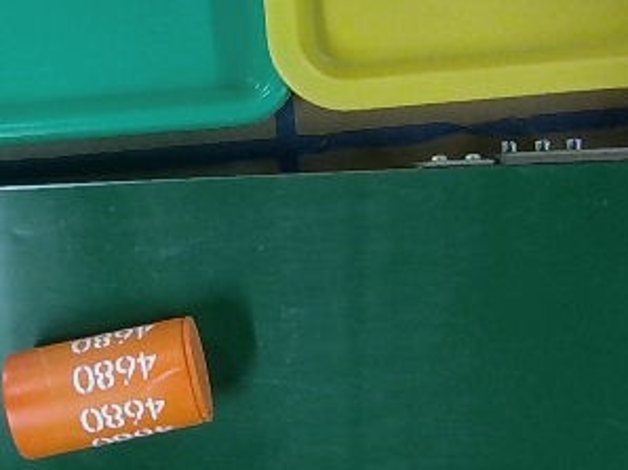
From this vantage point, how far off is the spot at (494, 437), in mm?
The camera is 439 millimetres from the spot at (494, 437).

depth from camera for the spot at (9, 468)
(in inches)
I'd estimate 17.0 inches.

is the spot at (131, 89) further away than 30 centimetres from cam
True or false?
True

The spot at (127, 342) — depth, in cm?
Depth: 41.1 centimetres.

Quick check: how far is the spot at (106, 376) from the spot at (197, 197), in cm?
That's roughly 8.7 centimetres.

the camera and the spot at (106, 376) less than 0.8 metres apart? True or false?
True

